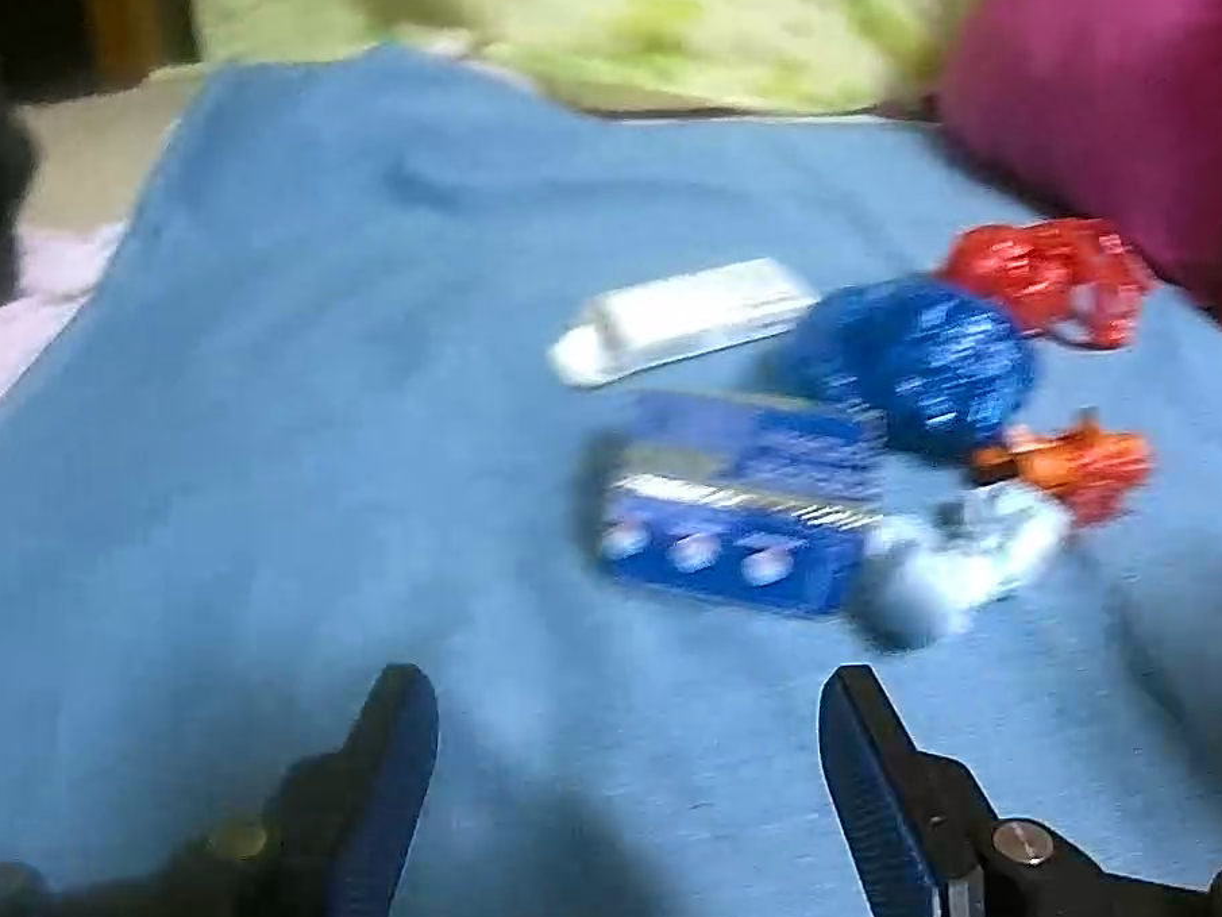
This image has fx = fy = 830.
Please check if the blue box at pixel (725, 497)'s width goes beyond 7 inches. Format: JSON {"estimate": false}
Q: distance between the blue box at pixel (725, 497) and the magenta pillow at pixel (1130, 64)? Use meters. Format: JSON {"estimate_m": 0.457}
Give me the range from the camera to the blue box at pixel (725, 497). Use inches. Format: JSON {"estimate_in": 10.4}
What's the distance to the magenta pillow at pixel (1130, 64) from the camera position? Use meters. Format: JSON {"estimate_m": 0.437}
